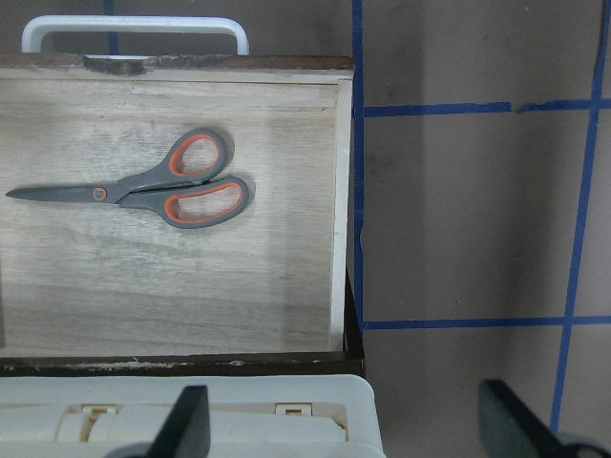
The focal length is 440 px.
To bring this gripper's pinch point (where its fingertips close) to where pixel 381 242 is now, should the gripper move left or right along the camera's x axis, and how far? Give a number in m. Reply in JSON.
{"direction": "right", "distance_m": 0.069}

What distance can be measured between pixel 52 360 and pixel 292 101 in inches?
9.81

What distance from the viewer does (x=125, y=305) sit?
1.251ft

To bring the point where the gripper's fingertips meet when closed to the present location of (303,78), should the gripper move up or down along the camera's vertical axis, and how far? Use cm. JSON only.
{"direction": "up", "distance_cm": 16.1}

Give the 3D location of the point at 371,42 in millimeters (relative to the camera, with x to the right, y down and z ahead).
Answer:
(64, -184, 433)

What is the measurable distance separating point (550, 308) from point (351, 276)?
0.228 meters

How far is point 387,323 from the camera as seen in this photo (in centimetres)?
50.9

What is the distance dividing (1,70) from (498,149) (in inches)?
17.02

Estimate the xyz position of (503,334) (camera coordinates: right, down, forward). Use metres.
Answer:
(0.226, 0.119, 0.508)

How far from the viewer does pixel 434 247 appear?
484 millimetres

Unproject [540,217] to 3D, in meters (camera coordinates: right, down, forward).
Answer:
(0.250, -0.015, 0.472)

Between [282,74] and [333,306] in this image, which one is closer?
[282,74]

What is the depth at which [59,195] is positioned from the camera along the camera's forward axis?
36.2cm

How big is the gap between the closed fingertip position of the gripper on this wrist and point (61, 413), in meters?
0.194

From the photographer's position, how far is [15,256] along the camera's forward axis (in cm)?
37.6

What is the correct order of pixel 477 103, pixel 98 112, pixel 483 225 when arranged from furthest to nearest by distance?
1. pixel 483 225
2. pixel 477 103
3. pixel 98 112

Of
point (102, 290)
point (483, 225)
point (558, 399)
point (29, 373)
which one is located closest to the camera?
point (29, 373)

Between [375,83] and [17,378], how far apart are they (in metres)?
0.387

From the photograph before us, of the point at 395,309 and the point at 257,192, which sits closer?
the point at 257,192

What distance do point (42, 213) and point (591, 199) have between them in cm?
53.0

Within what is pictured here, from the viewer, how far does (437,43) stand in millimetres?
432

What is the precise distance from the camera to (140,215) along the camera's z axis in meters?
0.365

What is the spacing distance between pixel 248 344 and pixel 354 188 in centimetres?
19.5

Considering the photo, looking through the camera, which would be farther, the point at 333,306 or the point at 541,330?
the point at 541,330

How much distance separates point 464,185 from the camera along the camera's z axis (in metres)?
0.466

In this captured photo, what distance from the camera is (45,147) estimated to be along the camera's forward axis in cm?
35.7

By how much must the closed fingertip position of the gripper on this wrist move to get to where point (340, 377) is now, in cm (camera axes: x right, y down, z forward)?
(1.0, 3.8, 12.8)
